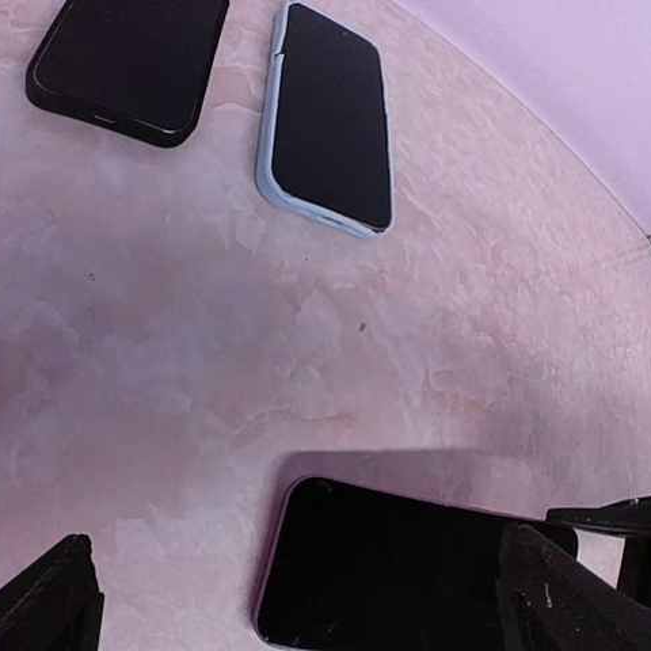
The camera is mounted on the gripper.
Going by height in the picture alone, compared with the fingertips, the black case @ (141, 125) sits higher.
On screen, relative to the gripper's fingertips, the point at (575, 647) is lower.
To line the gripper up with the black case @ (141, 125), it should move 6 cm left and 8 cm up.
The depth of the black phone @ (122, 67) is 17 cm.
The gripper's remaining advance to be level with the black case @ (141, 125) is 13 cm.
